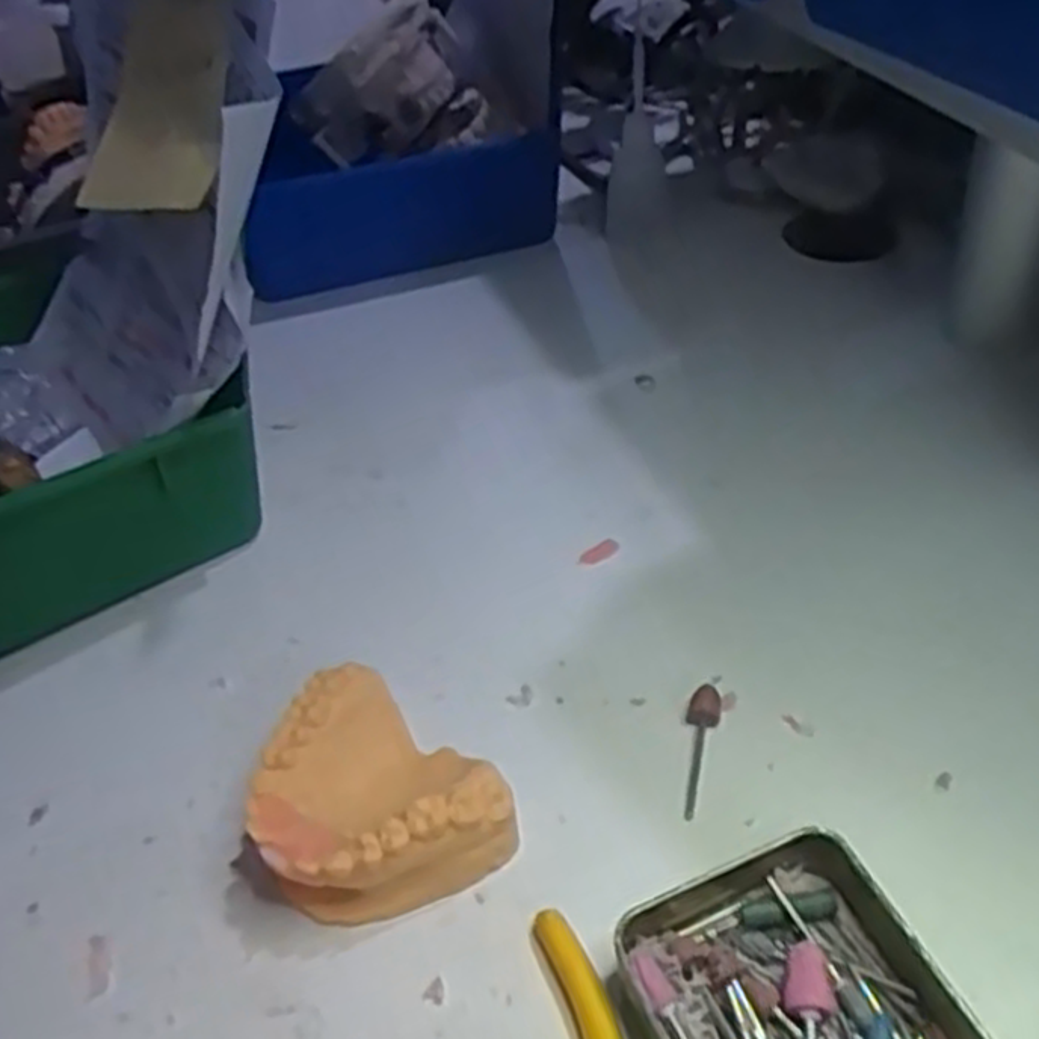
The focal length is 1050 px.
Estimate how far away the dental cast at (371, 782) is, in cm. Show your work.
Edge pixels: (293, 697), (503, 865)
Physical size ~ 7.5 cm
Size in pixels = sqrt((503 - 293)**2 + (865 - 697)**2) = 269 px
Depth = focal length * physical size / size in pixels = 1050 * 7.5 / 269 = 29.3 cm
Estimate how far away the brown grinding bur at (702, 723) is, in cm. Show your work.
Edge pixels: (717, 690), (683, 817)
Physical size ~ 3.9 cm
Size in pixels = sqrt((717 - 683)**2 + (817 - 690)**2) = 131 px
Depth = focal length * physical size / size in pixels = 1050 * 3.9 / 131 = 31.3 cm
